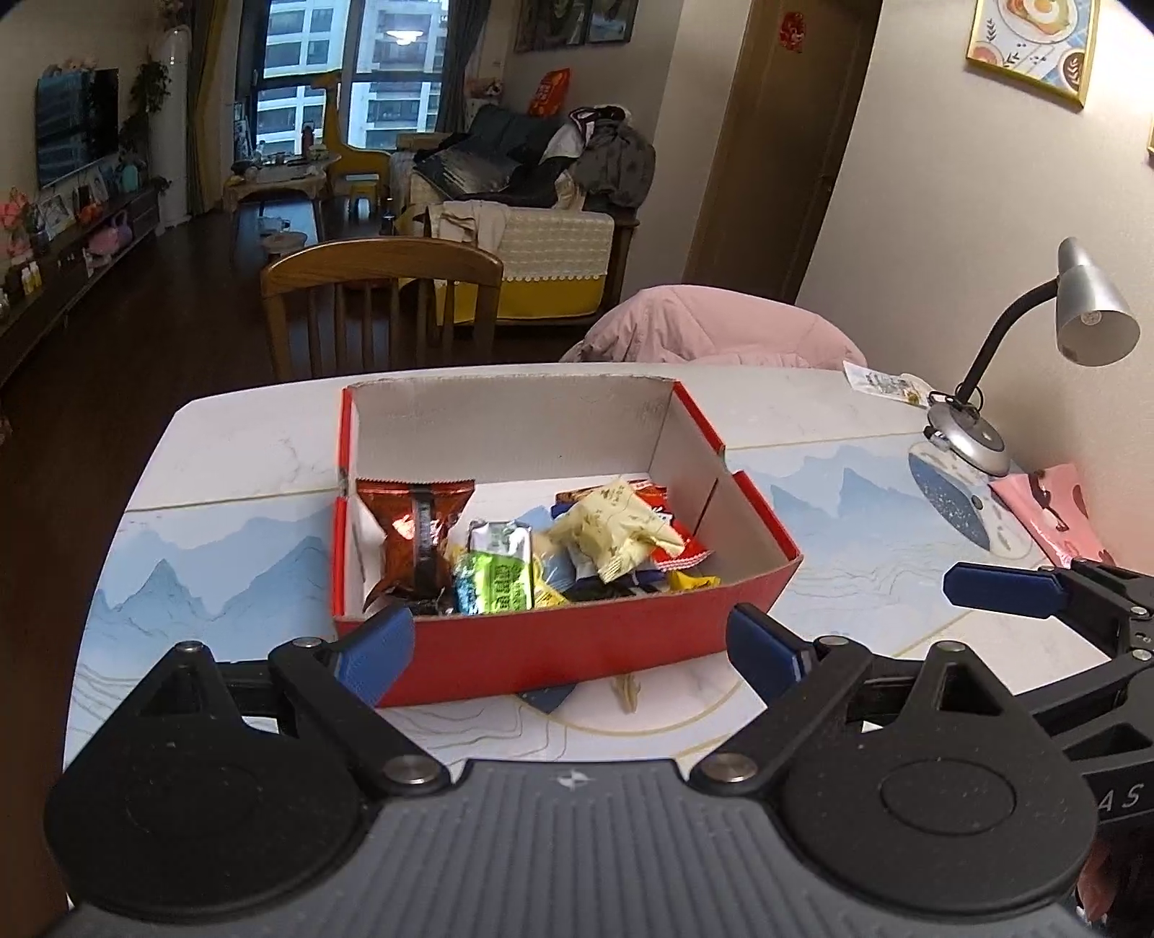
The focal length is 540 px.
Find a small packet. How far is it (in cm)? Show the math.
Pixel: (415, 516)
Endpoints: (415, 483), (415, 599)
Size in the image = 599 − 483 = 116 px
Real size ≈ 8.1 cm
Distance = focal length × real size / size in the image = 540 × 8.1 / 116 = 37.7 cm
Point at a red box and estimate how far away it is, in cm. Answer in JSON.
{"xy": [531, 438], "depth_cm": 46.1}
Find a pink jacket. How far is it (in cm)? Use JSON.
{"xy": [667, 324], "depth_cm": 88.5}
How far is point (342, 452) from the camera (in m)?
0.326
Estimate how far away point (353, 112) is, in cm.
359.0
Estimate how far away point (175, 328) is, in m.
2.000
